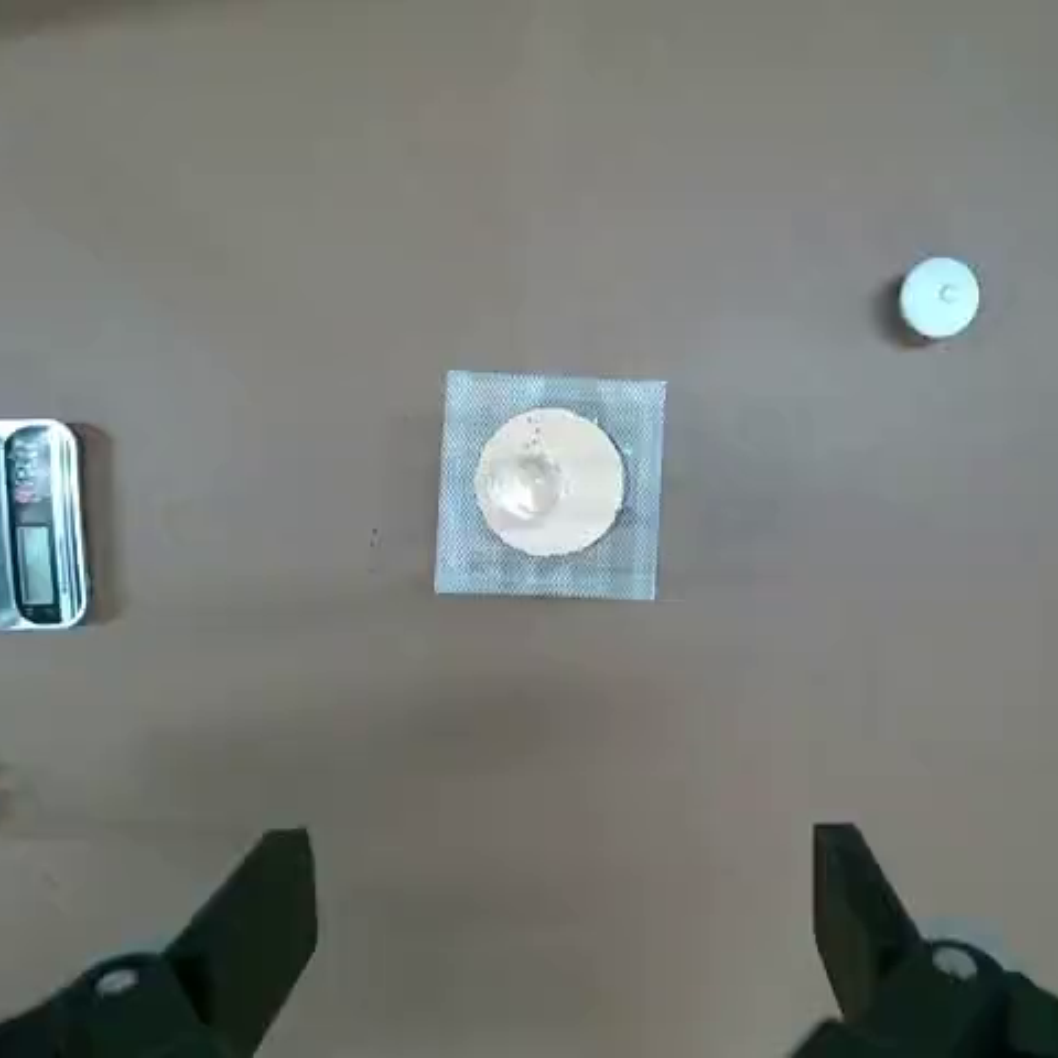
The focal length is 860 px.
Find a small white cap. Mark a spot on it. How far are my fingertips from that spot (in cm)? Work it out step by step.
Where the fingertips would meet: at (570, 831), depth ~ 15.6 cm
Small white cap: at (940, 296), depth ~ 56.2 cm
Forward = object depth - fingertip depth = 56.2 - 15.6 = 40.6 cm
Right of the fingertips ~ 22.2 cm
Down from the fingertips ~ -21.1 cm
Total distance = sqrt(forward**2 + right**2 + down**2) = sqrt(40.6**2 + 22.2**2 + (-21.1)**2) = 50.9 cm
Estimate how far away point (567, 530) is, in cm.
47.9
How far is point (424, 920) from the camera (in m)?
0.628
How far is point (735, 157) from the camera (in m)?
0.586
